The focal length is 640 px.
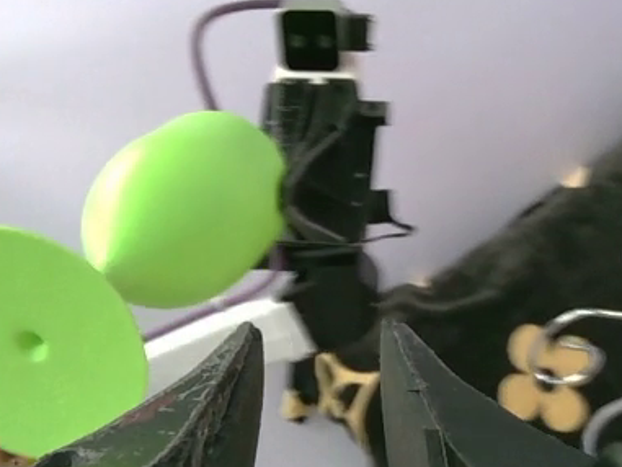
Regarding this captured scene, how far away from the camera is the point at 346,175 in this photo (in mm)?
380

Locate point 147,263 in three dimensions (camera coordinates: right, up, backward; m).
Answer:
(-0.061, -0.011, -0.244)

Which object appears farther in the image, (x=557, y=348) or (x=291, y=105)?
(x=557, y=348)

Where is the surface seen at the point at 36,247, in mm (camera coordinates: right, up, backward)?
(-72, -4, -171)

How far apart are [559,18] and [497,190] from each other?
0.221 meters

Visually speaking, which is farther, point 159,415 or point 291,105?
point 291,105

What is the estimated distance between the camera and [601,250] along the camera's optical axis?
64.1 centimetres

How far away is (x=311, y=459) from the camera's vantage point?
93.2cm

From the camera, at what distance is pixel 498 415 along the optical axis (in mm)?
89

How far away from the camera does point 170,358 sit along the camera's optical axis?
1.716ft

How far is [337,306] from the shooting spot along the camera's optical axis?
1.567ft

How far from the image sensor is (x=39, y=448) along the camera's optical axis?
19.0 centimetres

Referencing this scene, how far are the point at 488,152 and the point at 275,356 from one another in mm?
439

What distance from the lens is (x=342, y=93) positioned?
0.387 m

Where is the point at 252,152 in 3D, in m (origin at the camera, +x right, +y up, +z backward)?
(-0.027, 0.037, -0.296)

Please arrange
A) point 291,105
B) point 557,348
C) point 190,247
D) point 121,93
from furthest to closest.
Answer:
point 121,93, point 557,348, point 291,105, point 190,247

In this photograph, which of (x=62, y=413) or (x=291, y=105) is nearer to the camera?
(x=62, y=413)

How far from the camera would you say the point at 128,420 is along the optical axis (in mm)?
91

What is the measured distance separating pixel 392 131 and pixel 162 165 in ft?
1.897

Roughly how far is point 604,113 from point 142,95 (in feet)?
1.906

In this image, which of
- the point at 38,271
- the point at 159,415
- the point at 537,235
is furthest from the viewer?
the point at 537,235

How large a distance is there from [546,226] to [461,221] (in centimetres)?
14.7

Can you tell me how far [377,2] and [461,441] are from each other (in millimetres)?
759
